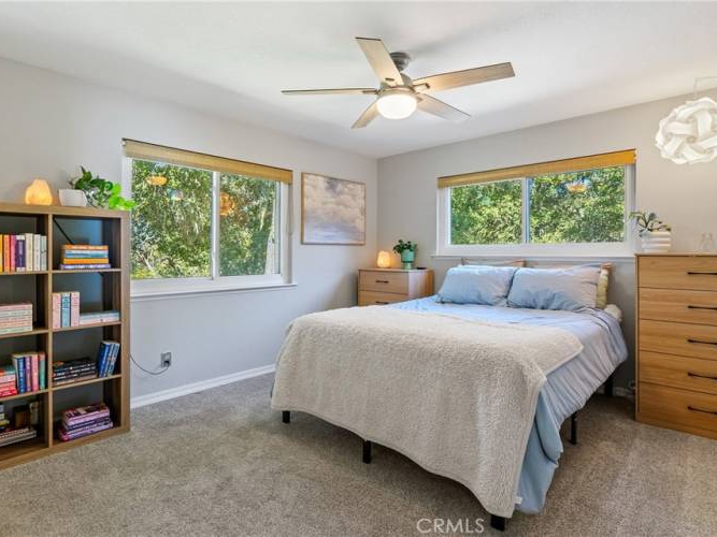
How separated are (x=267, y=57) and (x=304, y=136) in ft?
5.33

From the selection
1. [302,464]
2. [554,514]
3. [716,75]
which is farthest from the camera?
[716,75]

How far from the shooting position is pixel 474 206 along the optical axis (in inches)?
163

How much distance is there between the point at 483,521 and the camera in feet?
5.41

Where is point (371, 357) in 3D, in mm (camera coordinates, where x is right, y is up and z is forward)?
(68, -457, 2095)

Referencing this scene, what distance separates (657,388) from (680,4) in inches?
83.5

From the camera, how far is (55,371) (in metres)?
2.33

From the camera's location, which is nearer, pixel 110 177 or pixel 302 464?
pixel 302 464

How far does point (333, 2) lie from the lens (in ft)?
6.03

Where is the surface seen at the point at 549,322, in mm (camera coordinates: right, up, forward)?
(1139, -323, 2393)

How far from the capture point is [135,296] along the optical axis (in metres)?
2.93

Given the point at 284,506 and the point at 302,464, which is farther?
the point at 302,464

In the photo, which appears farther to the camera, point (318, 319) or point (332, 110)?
point (332, 110)

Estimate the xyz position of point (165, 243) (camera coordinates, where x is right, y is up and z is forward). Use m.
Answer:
(-1.51, 0.20, 3.20)

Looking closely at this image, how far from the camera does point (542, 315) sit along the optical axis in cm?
269

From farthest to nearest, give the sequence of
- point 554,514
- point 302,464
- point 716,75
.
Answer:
point 716,75 → point 302,464 → point 554,514

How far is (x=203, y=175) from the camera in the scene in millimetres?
3412

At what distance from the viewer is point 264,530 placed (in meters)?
1.62

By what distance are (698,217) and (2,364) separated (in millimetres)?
4541

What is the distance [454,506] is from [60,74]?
332 centimetres

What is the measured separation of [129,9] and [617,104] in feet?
10.6

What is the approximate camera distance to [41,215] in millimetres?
2348

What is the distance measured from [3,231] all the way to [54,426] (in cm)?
119
